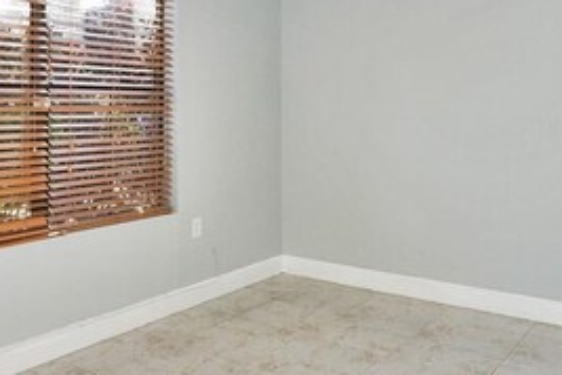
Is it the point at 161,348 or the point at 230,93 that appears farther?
the point at 230,93

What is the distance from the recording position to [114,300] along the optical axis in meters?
3.55

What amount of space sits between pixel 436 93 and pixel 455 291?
1.27 metres

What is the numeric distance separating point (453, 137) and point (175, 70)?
72.0 inches

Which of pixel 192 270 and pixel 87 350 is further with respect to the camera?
pixel 192 270

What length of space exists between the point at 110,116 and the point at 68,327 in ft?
3.76

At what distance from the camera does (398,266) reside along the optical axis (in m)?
4.25

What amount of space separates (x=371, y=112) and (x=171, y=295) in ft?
5.91

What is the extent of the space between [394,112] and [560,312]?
5.13 feet

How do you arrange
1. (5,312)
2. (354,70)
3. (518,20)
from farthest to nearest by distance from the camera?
(354,70) → (518,20) → (5,312)

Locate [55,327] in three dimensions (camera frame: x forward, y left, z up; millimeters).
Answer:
(3257, 1153, -695)

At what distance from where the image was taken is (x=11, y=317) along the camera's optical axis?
305 cm

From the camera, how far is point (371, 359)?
3227mm

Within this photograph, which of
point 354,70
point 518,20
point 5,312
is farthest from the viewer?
point 354,70

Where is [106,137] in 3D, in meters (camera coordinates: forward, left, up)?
(3.47, 0.99, 0.30)

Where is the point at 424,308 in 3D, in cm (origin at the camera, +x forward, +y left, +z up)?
(398, -90, -74)

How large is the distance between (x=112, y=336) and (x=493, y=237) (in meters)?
2.32

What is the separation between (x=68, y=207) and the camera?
329cm

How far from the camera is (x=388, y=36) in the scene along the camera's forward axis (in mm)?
4096

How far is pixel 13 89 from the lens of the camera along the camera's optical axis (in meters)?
2.94

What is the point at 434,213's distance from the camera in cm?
405

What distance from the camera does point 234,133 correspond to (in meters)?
4.28

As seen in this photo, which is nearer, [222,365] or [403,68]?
[222,365]
